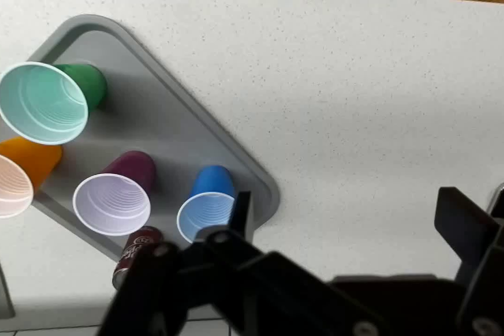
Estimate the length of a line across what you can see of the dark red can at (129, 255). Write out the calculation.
True span ≈ 10.2 cm
Edges: (113, 274), (155, 227)
Apparent span = √((155 − 113)² + (274 − 227)²) = 63 px
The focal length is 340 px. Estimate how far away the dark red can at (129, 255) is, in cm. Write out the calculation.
Distance from the camera = focal length × true span / apparent span = 340 × 10.2 / 63 = 55.0 cm
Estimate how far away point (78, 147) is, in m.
0.518
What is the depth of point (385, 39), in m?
0.512
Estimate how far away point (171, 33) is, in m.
0.471
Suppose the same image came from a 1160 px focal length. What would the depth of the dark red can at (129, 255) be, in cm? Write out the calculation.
Distance from the camera = focal length × true span / apparent span = 1160 × 10.2 / 63 = 187.8 cm
